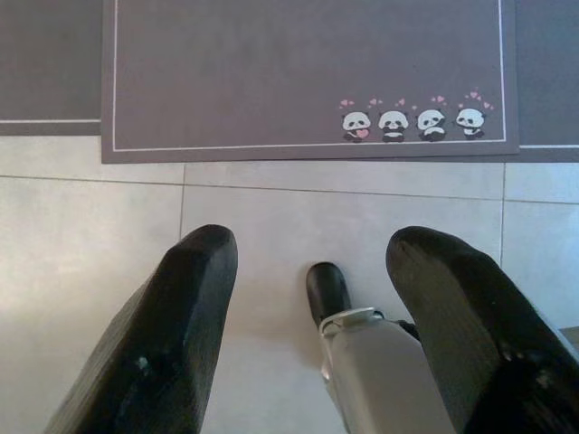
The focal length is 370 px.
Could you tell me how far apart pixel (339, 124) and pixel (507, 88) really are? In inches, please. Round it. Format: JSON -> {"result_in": 11}
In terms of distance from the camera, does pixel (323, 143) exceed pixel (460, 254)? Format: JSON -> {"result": true}
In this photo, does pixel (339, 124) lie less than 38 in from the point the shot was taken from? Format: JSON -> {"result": true}
